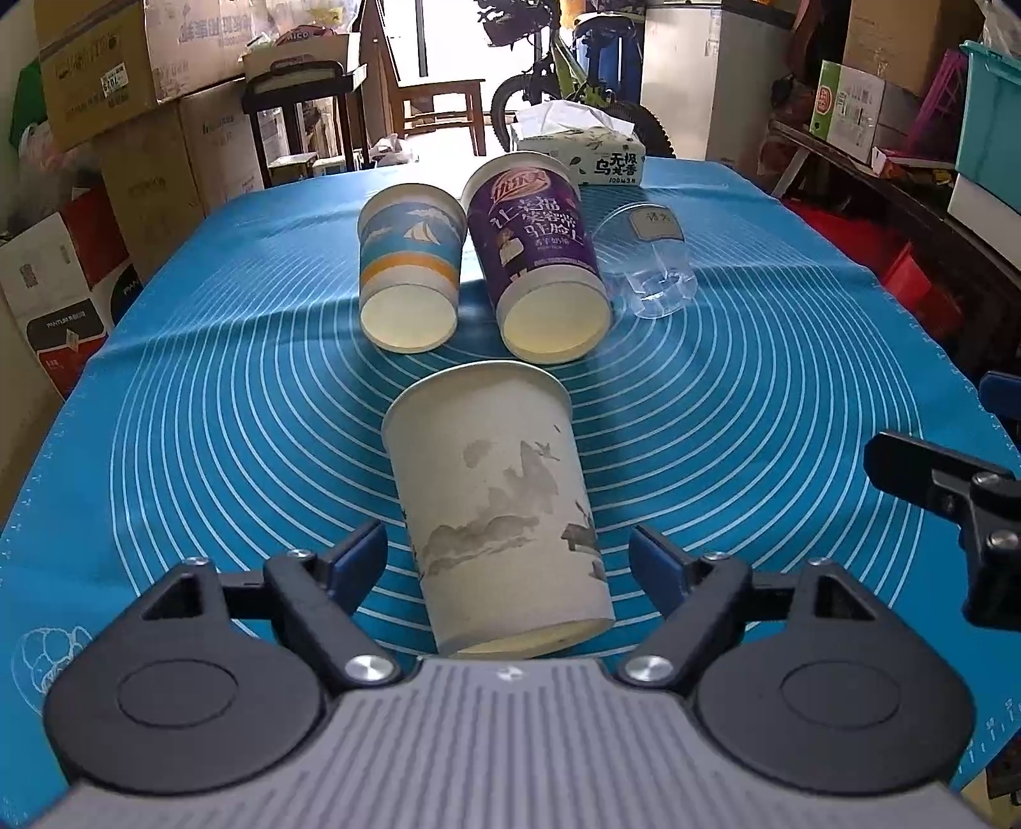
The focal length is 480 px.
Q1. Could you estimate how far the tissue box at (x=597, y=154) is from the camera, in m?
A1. 0.412

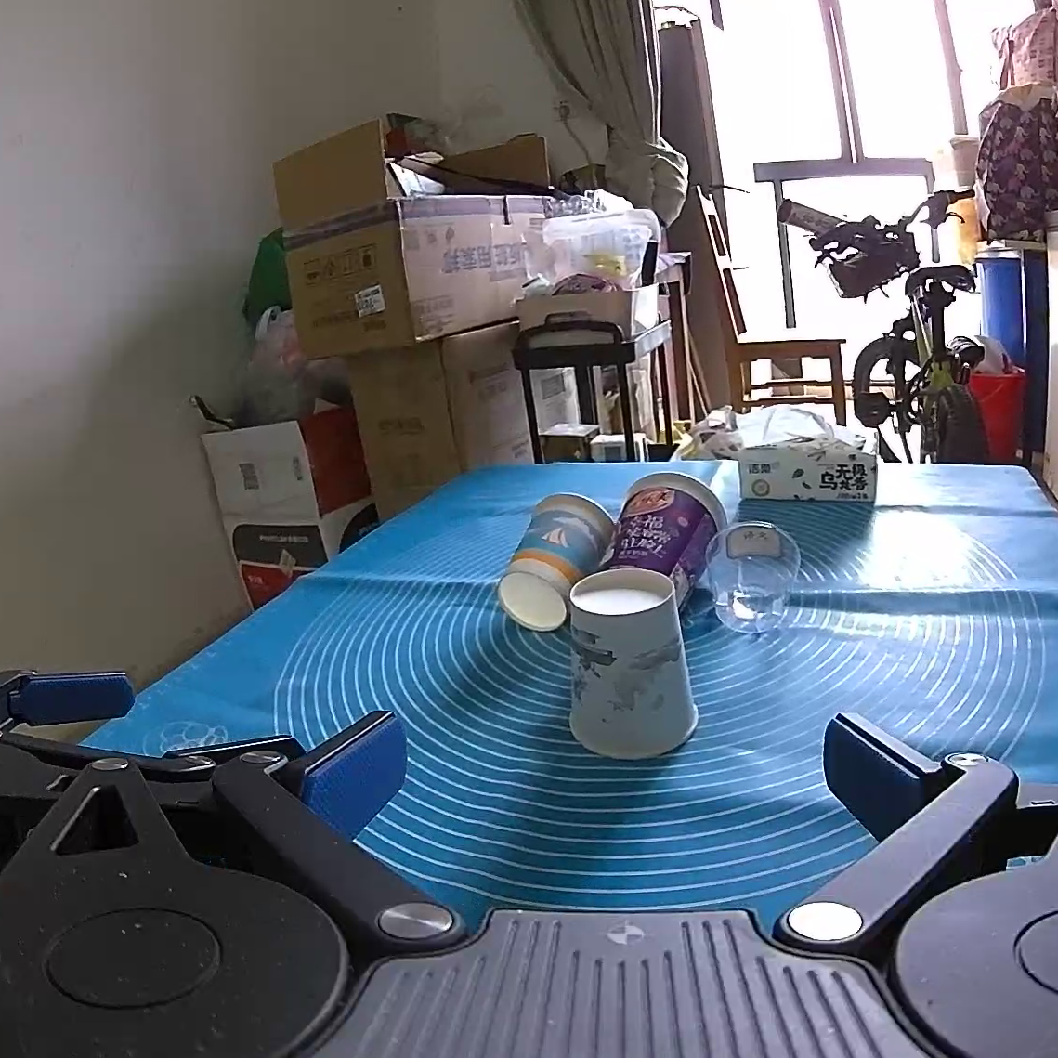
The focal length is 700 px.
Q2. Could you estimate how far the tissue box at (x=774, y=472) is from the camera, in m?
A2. 0.633

